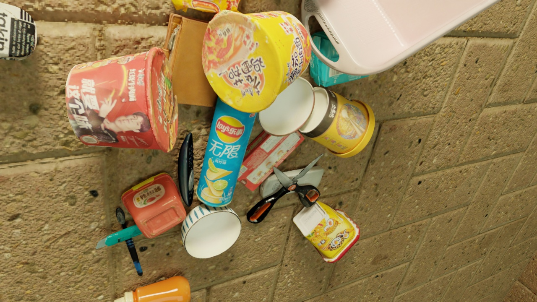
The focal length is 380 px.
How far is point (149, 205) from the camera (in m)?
0.621
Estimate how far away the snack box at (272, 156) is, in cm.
75.8
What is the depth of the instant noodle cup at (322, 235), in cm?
92.4
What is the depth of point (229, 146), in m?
0.629
